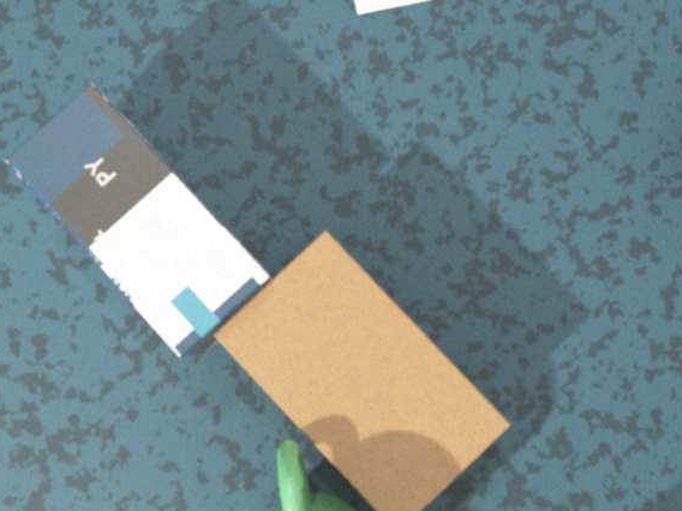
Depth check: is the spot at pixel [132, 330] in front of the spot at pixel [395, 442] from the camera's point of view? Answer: no
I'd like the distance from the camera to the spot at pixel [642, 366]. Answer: It's roughly 48.9 centimeters from the lens.
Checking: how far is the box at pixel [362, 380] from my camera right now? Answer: Roughly 42.6 centimeters.
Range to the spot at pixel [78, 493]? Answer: The depth is 47.9 centimeters.
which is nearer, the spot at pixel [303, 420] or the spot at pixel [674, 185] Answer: Closer: the spot at pixel [303, 420]
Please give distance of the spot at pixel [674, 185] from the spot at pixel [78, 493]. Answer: I get 38.0 centimeters.
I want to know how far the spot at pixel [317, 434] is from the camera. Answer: It's about 42.3 centimeters away.
